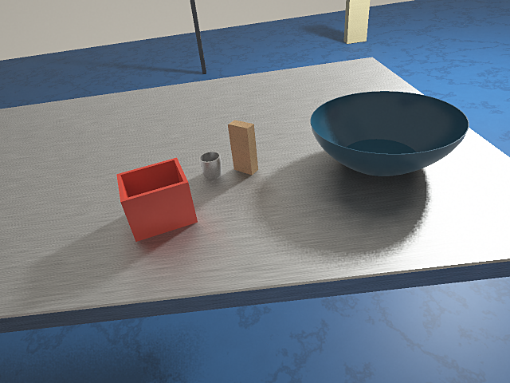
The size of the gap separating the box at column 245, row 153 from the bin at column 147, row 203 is 95 mm.
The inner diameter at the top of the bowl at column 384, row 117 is 212 mm.
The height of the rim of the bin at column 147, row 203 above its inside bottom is 62 mm.
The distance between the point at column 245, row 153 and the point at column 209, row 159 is 68 mm.
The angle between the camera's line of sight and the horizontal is 36°.
